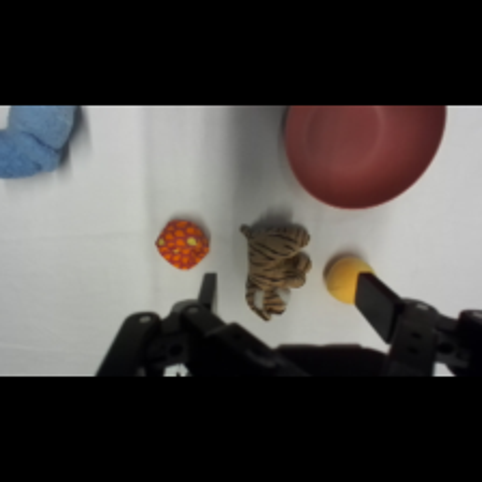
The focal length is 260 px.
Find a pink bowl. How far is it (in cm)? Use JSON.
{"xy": [345, 156], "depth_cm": 34.9}
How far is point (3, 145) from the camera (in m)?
0.31
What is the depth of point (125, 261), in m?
0.41
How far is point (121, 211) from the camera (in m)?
0.38
